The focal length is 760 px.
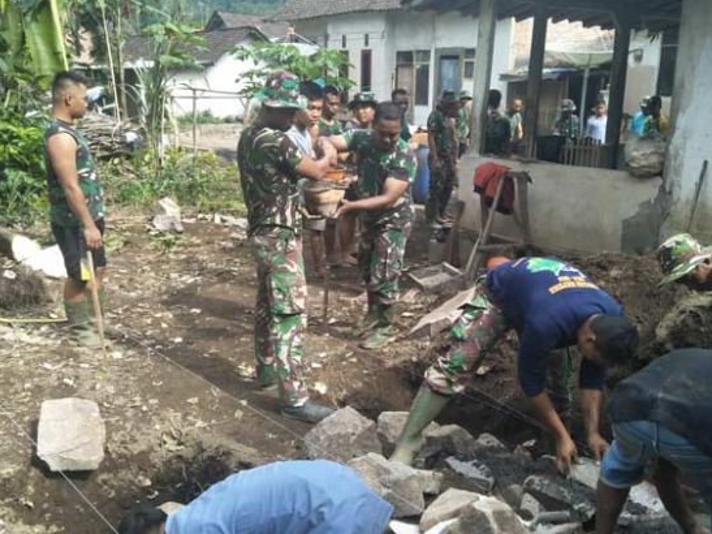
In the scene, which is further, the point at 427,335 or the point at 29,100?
the point at 29,100

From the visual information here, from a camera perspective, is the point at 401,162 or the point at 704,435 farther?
the point at 401,162

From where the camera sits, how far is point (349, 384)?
5319 mm

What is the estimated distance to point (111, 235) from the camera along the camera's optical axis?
8.82 metres

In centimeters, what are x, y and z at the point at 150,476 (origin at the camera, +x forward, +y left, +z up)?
(397, 106, -108)

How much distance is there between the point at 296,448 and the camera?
4180 millimetres

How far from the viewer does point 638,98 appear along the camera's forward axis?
17176 millimetres

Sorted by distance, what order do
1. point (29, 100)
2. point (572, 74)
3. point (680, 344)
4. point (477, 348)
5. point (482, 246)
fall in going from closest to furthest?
point (477, 348)
point (680, 344)
point (482, 246)
point (29, 100)
point (572, 74)

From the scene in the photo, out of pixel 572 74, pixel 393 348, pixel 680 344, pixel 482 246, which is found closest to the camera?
pixel 680 344

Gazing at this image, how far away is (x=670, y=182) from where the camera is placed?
6477 mm

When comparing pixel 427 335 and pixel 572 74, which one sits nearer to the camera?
pixel 427 335

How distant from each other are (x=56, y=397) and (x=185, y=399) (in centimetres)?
72

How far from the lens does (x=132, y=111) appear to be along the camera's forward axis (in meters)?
14.4

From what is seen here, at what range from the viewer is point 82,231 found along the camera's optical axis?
5.07 meters

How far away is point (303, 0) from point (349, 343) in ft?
76.5

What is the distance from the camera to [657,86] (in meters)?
15.8

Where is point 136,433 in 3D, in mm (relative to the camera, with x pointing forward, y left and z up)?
(4216, 1202, -909)

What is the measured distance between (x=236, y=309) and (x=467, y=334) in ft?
11.3

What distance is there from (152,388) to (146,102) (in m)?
8.99

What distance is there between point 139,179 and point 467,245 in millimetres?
5479

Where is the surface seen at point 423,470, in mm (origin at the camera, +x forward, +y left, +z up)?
(3671, -328, -986)

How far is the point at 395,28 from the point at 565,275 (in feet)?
67.9

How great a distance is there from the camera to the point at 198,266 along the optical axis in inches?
319
